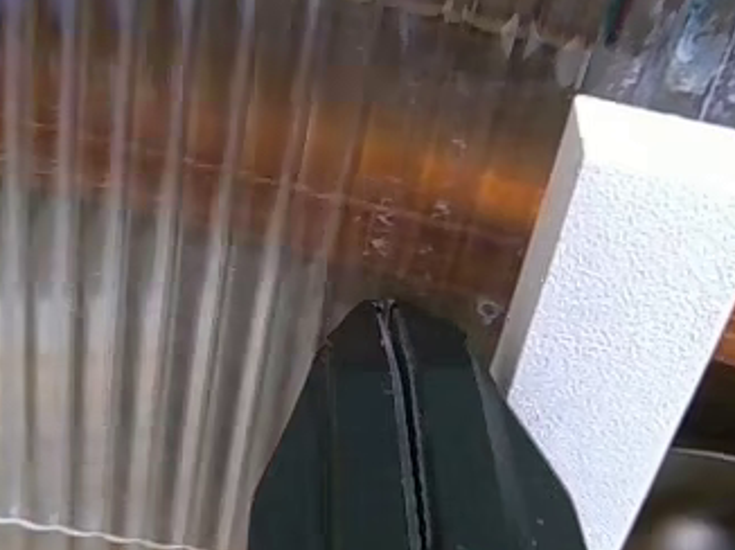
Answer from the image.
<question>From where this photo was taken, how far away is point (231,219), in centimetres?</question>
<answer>roughly 11.0 centimetres</answer>
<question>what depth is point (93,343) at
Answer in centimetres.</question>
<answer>roughly 12.3 centimetres</answer>
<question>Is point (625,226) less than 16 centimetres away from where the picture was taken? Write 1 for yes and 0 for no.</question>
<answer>1</answer>
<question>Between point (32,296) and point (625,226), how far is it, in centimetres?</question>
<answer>roughly 7.9 centimetres</answer>
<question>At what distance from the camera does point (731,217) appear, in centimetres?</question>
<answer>roughly 8.3 centimetres</answer>
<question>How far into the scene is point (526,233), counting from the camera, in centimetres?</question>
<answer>roughly 10.3 centimetres</answer>
